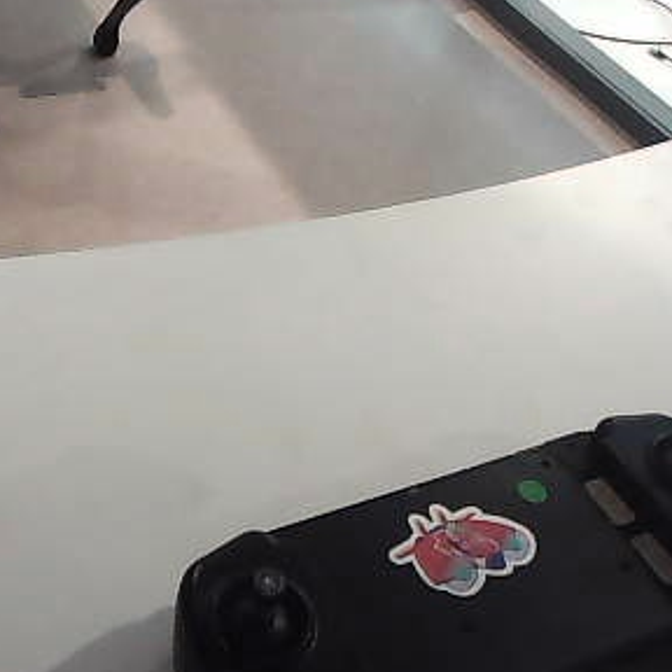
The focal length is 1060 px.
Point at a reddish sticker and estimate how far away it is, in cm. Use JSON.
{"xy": [463, 547], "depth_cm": 35.1}
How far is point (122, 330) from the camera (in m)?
0.438
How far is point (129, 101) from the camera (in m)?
1.851
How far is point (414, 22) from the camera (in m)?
2.244
